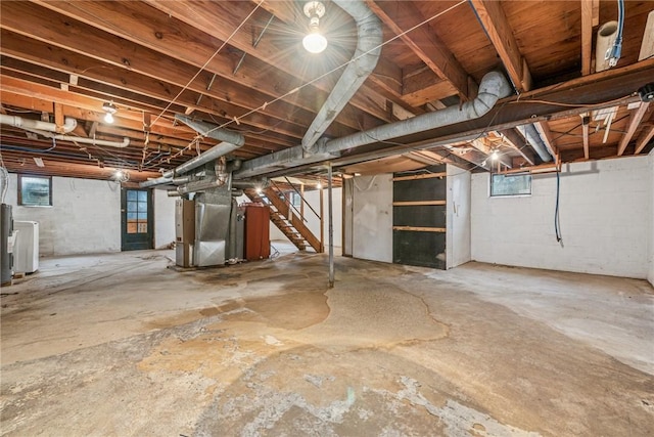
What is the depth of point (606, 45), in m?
1.514
